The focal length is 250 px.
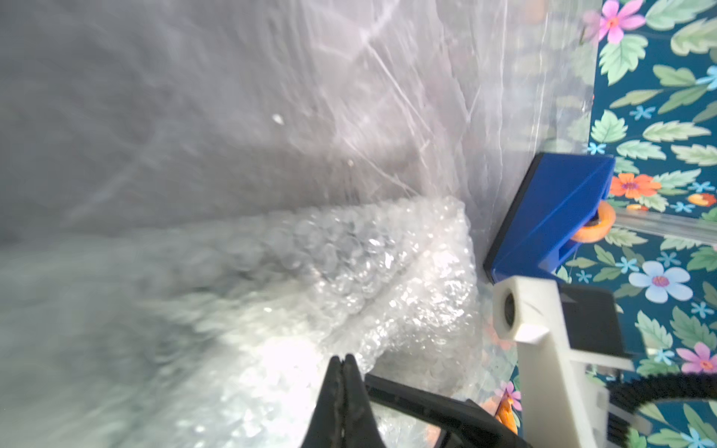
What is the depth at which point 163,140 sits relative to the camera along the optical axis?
0.074 meters

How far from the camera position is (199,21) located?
7.3 cm

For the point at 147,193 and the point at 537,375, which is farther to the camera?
the point at 537,375

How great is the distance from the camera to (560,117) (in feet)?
1.083

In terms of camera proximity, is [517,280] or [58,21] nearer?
[58,21]

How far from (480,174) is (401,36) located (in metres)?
0.134

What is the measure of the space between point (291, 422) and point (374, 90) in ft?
0.499

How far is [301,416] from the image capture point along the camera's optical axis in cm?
12.1

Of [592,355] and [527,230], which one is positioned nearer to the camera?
[592,355]

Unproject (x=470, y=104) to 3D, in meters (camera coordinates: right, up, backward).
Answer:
(0.084, 0.079, -0.175)

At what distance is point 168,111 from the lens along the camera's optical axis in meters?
0.073

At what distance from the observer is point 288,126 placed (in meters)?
0.096

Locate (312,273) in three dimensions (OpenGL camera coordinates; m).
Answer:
(-0.017, -0.020, -0.111)

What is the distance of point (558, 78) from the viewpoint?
0.941ft

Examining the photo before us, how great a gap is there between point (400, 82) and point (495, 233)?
0.686ft

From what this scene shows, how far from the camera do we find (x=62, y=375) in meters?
0.069

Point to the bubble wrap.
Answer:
[387, 271]
